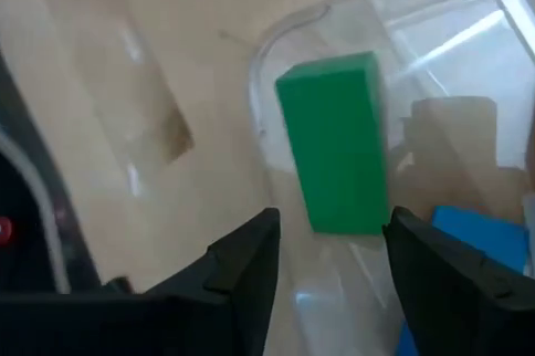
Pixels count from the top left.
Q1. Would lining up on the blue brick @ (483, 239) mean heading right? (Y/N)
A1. Y

